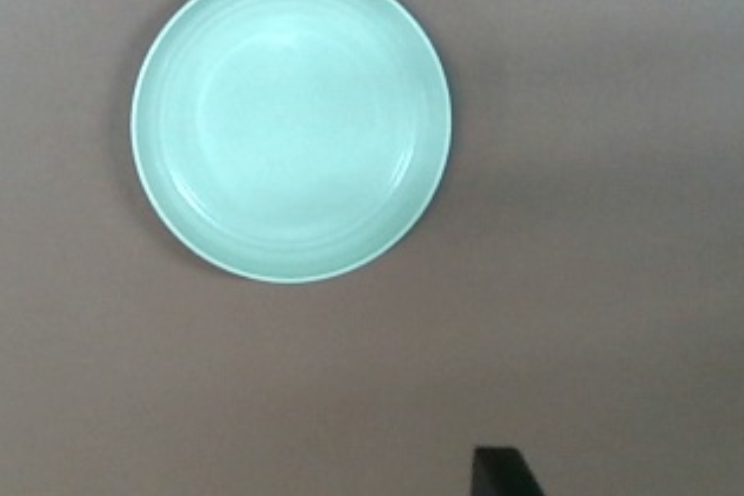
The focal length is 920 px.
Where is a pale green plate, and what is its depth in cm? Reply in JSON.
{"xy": [291, 107], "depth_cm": 53.4}
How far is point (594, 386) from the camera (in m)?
0.560
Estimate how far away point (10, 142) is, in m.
0.538
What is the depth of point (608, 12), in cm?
52.4
